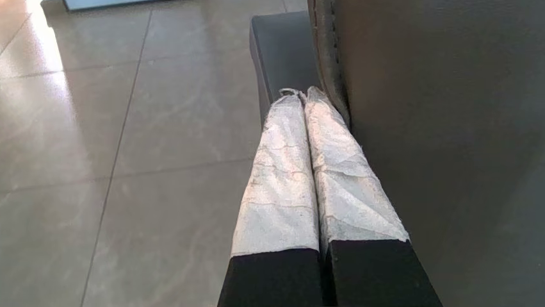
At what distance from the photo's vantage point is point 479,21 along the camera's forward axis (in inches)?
4.60

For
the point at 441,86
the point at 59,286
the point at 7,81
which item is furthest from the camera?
the point at 7,81

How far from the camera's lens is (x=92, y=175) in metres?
1.062

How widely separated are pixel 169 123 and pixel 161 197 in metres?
0.272

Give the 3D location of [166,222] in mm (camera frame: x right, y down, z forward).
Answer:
(-238, 156, 949)

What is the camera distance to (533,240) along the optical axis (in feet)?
0.524

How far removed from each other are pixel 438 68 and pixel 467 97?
1.4cm

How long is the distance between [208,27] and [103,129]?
2.072 feet

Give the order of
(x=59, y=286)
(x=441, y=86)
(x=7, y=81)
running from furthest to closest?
(x=7, y=81), (x=59, y=286), (x=441, y=86)

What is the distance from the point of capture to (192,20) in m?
1.637

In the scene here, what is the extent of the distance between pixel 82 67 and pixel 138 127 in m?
0.433

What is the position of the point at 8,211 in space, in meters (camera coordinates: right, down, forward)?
(-0.629, 0.139, 0.990)

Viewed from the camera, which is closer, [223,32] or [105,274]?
[105,274]

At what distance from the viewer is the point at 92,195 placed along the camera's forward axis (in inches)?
39.92

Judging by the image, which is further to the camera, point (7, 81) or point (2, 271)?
point (7, 81)

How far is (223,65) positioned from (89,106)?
0.446m

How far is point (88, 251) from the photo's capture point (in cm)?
90.3

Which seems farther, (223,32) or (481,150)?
(223,32)

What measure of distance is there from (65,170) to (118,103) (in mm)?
282

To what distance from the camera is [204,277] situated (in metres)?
0.850

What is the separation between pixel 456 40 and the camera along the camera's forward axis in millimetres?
121

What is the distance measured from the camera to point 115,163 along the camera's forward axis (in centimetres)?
108.8

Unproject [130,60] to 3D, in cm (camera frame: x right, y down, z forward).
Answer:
(-49.7, -32.6, 144.3)
